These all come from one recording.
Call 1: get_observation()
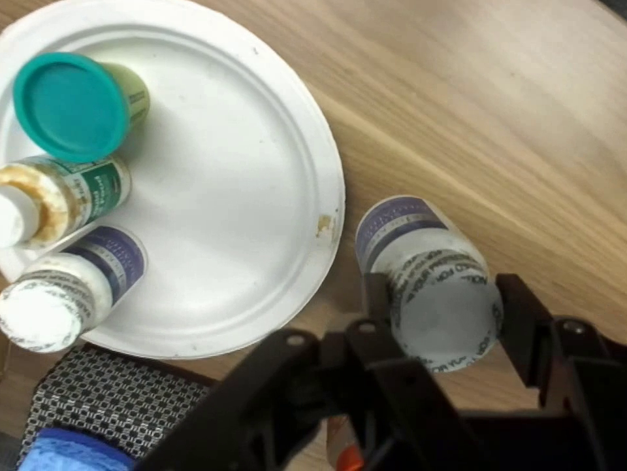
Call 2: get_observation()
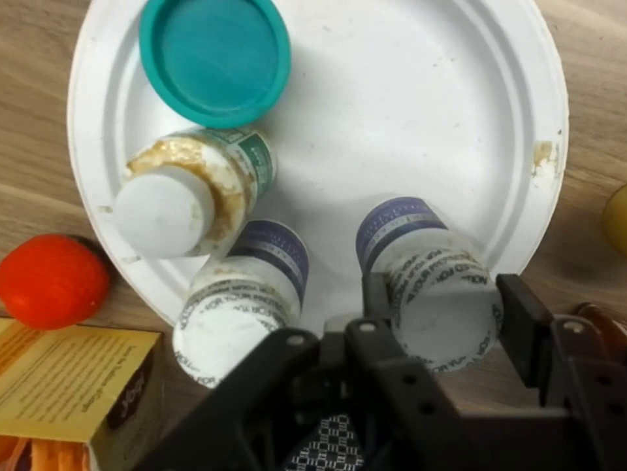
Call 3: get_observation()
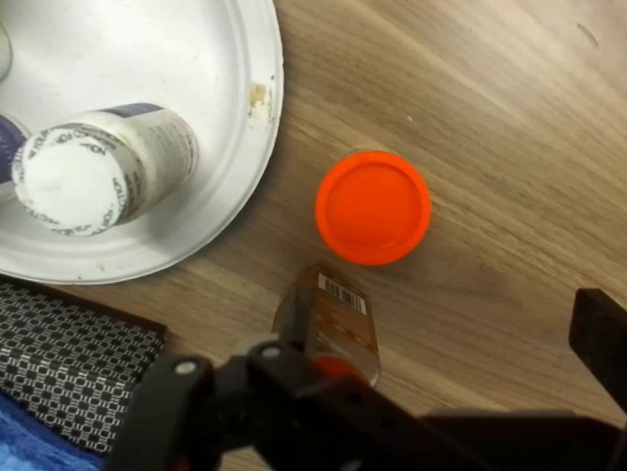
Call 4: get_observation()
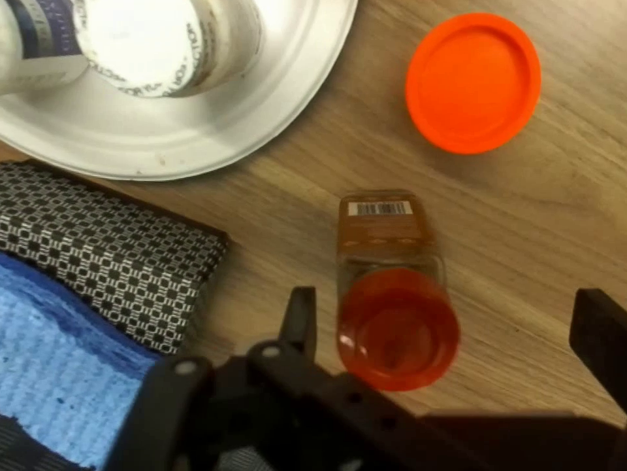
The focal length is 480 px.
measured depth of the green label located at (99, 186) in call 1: 266 mm
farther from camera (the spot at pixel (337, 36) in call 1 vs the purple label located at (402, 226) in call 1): The spot at pixel (337, 36) in call 1
